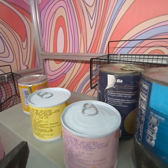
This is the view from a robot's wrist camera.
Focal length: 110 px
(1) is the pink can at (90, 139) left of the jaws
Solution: no
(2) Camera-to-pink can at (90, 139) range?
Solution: 108mm
